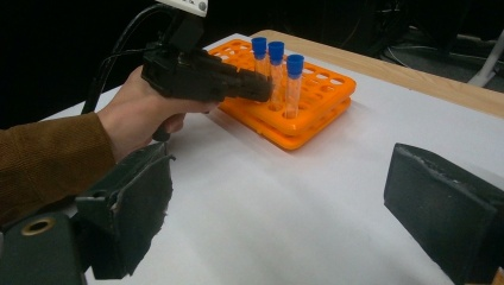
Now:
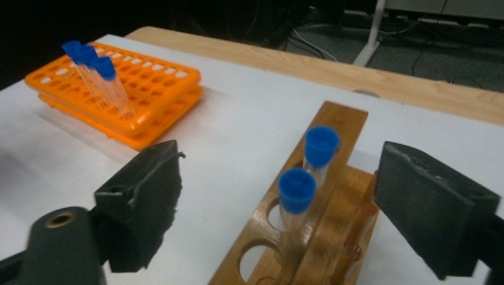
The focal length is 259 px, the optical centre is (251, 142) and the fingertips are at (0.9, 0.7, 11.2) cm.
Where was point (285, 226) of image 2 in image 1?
out of view
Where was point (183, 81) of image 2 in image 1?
[340, 89]
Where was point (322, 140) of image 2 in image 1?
out of view
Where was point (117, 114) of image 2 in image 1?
[277, 111]
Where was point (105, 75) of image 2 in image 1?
[292, 73]
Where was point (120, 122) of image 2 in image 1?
[281, 120]
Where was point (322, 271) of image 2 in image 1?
out of view
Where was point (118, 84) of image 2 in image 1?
[298, 83]
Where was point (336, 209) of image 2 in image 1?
out of view
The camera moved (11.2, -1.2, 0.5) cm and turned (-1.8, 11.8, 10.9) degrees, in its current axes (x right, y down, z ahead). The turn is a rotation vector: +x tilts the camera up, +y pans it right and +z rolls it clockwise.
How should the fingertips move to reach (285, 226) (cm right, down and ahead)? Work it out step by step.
Match in image 1: out of view, so can't triangulate
Depth ≈ 13.5 cm
Right of the camera = (x − centre x) × depth / focal length = (285 − 251) × 13.5 / 259 = 1.8 cm
Down from the camera = (y − centre y) × depth / focal length = (226 − 142) × 13.5 / 259 = 4.4 cm
Offset = (right, down, depth) − fingertips = (1.8, 4.4, 13.5) − (0.9, 0.7, 11.2) = (0.9, 3.7, 2.3) cm
Between the fingers? no
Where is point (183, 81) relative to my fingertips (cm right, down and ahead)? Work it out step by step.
Match in image 1: (340, 89)
Lens distortion: small
Without the rotation = (340, 89) rotated by (1.8, -11.8, -10.9) degrees = (273, 73)
Parallax in x = 273 − 183 = 90 px
Pixels from centre = 273 − 251 = 22 px
Depth = (focal length × move right − pixels from centre × move ahead) / parallax = (259 × 11.2 − 22 × 0.5) / 90 = (2900.8 − 11) / 90 = 2889.8 / 90 = 32.1 cm
Right of the camera = (x − centre x) × depth / focal length = (183 − 251) × 32.1 / 259 = -8.4 cm
Down from the camera = (y − centre y) × depth / focal length = (81 − 142) × 32.1 / 259 = -7.6 cm
Offset = (right, down, depth) − fingertips = (-8.4, -7.6, 32.1) − (0.9, 0.7, 11.2) = (-9.3, -8.3, 20.9) cm
Between the fingers? no
